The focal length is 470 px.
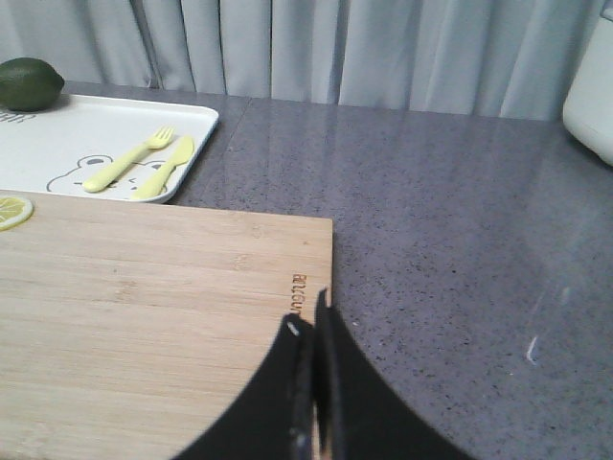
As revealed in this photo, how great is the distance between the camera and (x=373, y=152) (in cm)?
60.1

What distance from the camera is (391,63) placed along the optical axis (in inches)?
28.06

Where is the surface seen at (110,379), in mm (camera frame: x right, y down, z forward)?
(-108, 90, 267)

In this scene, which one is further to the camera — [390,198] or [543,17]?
[543,17]

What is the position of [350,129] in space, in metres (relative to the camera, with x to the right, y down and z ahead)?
(0.066, -0.125, 0.665)

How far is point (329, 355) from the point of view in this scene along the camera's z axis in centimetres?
9.0

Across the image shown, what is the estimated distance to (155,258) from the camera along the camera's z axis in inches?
14.22

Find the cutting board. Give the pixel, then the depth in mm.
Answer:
(143, 287), 333 mm

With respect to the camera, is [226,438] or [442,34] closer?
[226,438]

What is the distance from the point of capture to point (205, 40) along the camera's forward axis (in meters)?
0.718

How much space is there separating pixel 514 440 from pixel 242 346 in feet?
0.543

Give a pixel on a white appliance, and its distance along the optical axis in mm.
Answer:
(588, 86), 586 mm

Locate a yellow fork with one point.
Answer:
[124, 164]

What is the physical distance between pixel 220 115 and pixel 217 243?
0.346 m

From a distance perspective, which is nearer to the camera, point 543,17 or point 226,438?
point 226,438

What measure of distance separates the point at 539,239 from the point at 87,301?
0.394 m

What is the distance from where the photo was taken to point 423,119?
2.360ft

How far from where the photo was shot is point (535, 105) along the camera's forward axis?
2.364 feet

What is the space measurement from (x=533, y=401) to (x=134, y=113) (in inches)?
22.57

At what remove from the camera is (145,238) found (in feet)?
1.253
